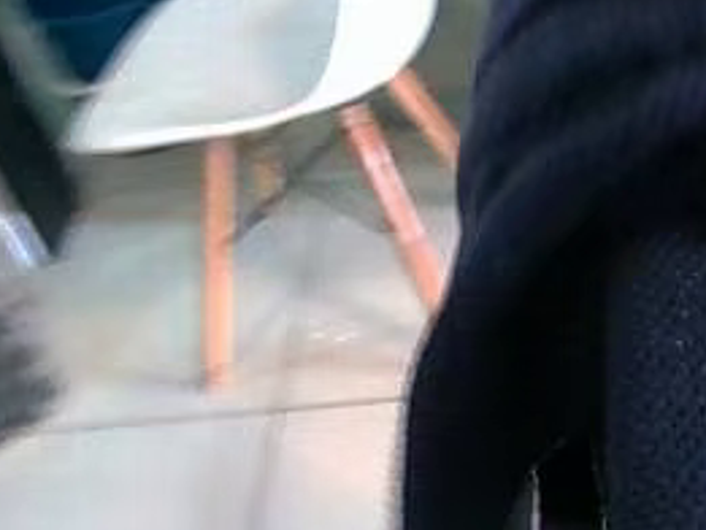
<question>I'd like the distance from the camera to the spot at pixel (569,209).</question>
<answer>8.9 centimeters</answer>
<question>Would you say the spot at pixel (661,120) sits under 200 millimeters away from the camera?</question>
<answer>Yes</answer>
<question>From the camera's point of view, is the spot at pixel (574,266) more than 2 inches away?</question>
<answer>Yes</answer>
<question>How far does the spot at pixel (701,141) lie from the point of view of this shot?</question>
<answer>8.4 centimeters</answer>
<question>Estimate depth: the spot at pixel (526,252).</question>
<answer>9.3 centimeters</answer>
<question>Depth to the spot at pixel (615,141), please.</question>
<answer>8.6 centimeters</answer>
